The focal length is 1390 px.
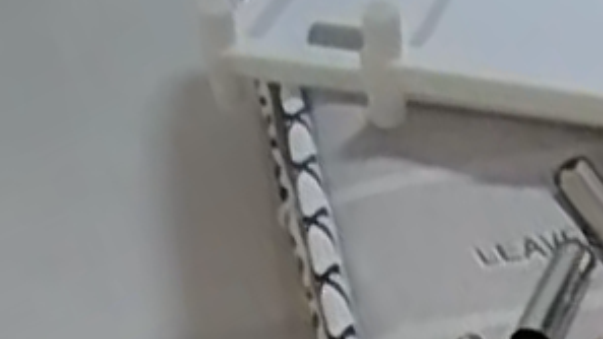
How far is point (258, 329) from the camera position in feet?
4.404

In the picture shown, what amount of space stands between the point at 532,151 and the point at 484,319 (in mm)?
135

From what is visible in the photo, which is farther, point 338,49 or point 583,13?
point 583,13

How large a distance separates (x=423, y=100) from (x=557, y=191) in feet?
0.346

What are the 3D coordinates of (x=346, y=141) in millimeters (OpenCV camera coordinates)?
(27, -17, 830)

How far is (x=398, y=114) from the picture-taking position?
2.711ft

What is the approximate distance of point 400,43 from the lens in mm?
797

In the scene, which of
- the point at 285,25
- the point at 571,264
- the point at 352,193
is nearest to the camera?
the point at 571,264

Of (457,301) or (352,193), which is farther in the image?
(352,193)

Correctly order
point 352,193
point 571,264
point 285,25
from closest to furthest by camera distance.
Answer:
point 571,264
point 352,193
point 285,25

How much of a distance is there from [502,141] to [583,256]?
4.43 inches

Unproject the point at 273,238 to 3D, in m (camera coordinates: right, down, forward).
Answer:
(-0.033, 0.081, 1.654)

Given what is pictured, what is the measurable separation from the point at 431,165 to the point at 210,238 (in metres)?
0.800

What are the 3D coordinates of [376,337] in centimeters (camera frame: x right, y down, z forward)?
(3.8, 8.5, 70.7)

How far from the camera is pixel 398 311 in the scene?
28.39 inches

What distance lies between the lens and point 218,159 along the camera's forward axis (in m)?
1.563

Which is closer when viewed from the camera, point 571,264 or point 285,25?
point 571,264

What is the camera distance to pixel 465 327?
699 millimetres

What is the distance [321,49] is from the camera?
859 mm

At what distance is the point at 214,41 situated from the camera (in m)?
0.875

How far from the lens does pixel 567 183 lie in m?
0.768

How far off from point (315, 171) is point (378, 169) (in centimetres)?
3.8

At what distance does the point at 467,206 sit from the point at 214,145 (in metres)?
0.810
